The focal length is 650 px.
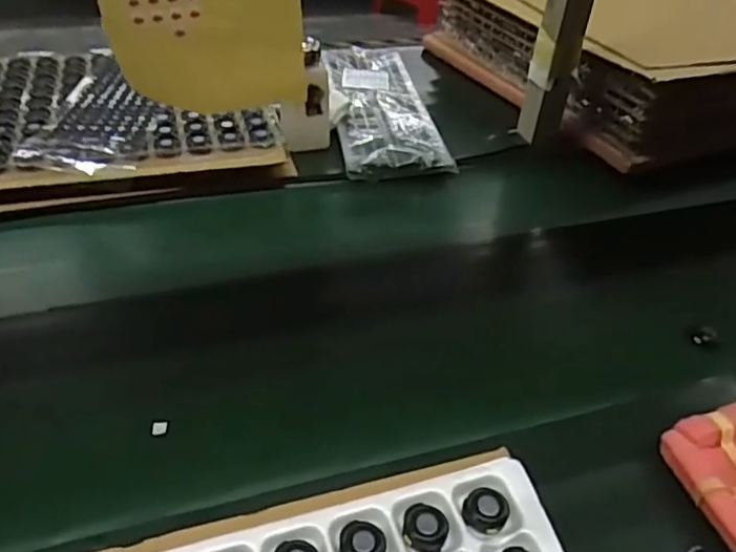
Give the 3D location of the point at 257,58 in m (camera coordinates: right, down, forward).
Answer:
(-0.045, -0.090, 0.266)

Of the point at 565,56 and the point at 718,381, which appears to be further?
the point at 565,56

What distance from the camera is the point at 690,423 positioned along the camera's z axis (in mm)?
498

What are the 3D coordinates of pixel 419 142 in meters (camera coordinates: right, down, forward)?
(0.067, -0.175, 0.844)

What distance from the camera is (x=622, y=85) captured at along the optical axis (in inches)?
31.73

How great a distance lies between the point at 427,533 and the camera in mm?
419

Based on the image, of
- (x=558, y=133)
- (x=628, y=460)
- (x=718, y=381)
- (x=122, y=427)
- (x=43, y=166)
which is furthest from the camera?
(x=558, y=133)

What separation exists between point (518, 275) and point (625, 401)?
369 mm

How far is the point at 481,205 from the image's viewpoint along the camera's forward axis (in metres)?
0.878

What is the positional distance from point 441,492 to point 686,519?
0.589 feet

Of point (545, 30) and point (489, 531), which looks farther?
point (545, 30)

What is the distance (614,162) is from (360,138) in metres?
0.334

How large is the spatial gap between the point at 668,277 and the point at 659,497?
59.5cm

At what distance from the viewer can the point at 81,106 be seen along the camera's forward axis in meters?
0.839

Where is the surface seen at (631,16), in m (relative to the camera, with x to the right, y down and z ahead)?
(0.374, -0.368, 0.915)

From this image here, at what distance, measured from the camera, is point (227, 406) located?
0.677m

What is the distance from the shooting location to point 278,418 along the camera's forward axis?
69.3 centimetres

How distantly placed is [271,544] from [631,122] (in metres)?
0.666

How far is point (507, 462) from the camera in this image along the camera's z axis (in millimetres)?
464

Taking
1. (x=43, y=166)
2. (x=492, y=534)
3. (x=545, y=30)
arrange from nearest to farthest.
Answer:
(x=492, y=534) < (x=43, y=166) < (x=545, y=30)

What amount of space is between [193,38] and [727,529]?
455 millimetres

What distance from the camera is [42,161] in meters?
0.724

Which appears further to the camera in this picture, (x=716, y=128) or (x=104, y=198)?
(x=716, y=128)
